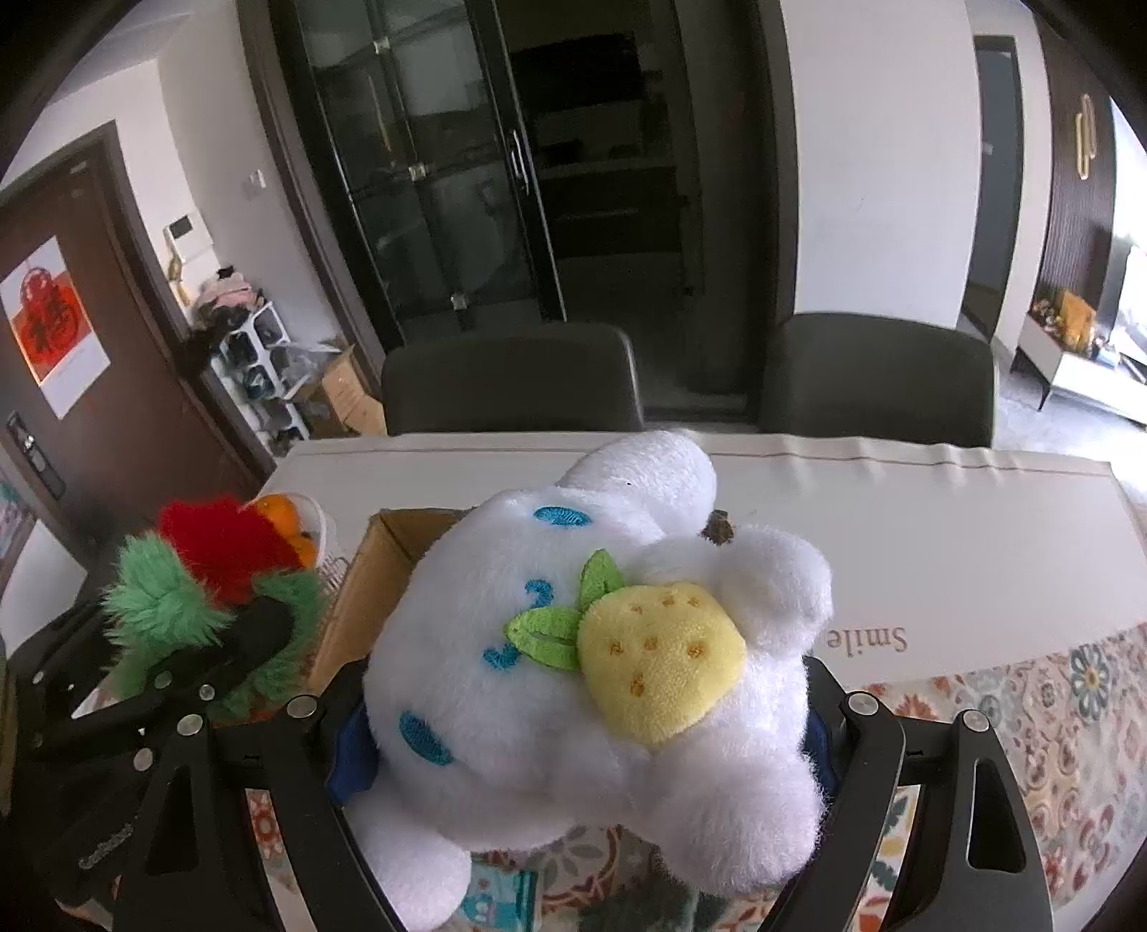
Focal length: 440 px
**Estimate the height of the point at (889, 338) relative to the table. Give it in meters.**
~0.088 m

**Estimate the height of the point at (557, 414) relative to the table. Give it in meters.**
~0.018 m

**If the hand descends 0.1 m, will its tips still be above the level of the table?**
yes

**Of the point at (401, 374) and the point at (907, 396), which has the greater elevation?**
the point at (401, 374)

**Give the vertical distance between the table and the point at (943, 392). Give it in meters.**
~0.037 m

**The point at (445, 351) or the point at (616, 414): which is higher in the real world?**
the point at (445, 351)

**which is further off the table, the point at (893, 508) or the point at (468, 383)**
the point at (468, 383)

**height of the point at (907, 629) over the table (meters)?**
~0.000 m

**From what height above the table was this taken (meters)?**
~0.350 m

